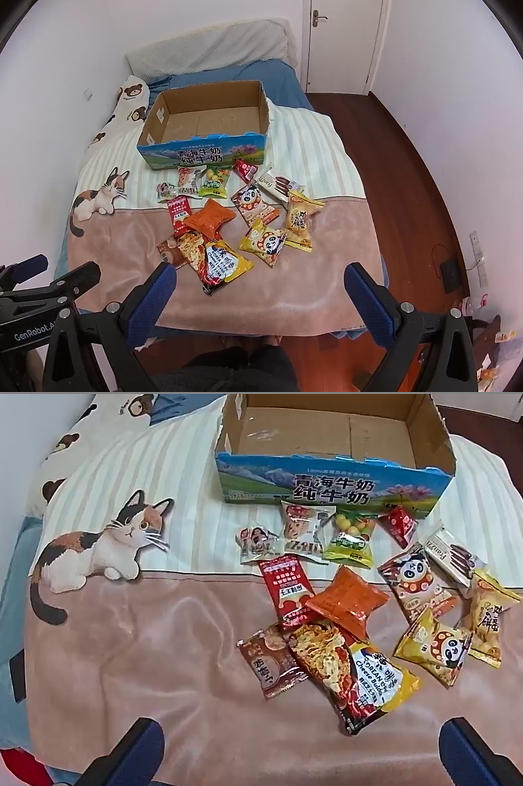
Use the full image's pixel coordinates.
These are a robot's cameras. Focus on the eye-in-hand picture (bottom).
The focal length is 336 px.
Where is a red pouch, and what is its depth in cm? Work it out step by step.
Location: (285, 590)
Edge pixels: (270, 596), (309, 582)
Apparent span = √((309 - 270)² + (596 - 582)²) = 41 px
Real span ≈ 5.5 cm
Distance from the camera = focal length × real span / apparent span = 336 × 5.5 / 41 = 45.1 cm
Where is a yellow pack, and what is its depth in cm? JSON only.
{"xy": [488, 617], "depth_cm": 39.9}
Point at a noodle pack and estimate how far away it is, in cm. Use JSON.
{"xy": [353, 671], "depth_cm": 38.5}
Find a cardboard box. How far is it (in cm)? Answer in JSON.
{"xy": [331, 488], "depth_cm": 42.3}
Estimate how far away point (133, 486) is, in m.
0.47
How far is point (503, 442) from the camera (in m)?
1.50
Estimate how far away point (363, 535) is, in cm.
45.9
